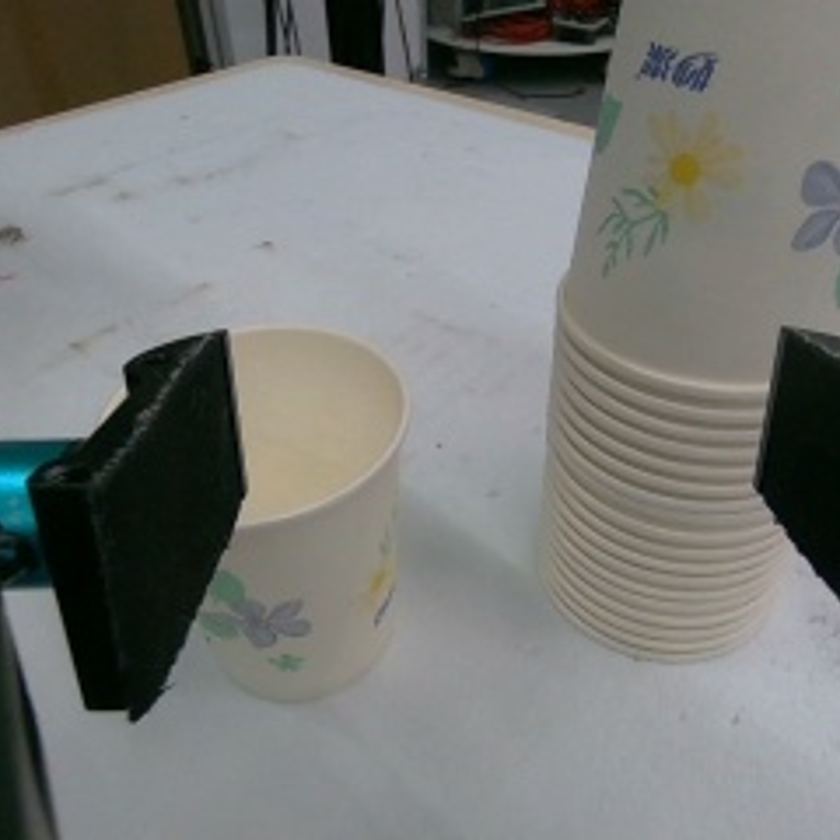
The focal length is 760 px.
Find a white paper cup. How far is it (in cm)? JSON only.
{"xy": [295, 614], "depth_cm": 17.6}
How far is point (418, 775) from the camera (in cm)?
18.9
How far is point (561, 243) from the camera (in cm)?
40.9
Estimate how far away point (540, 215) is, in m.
0.438
